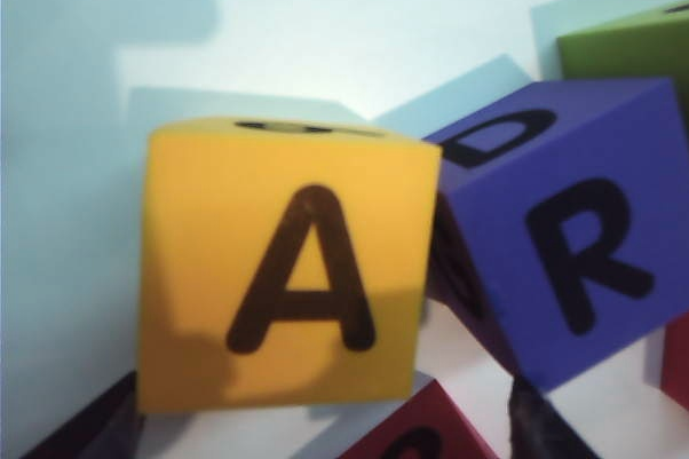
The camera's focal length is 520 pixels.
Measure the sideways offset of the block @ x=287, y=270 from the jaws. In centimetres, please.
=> Left by 0.6 cm.
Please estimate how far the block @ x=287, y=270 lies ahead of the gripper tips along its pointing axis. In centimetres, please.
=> 0.8 cm.
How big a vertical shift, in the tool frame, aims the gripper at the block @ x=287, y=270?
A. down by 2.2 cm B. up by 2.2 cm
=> B.
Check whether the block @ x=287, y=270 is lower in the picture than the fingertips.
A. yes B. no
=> B.
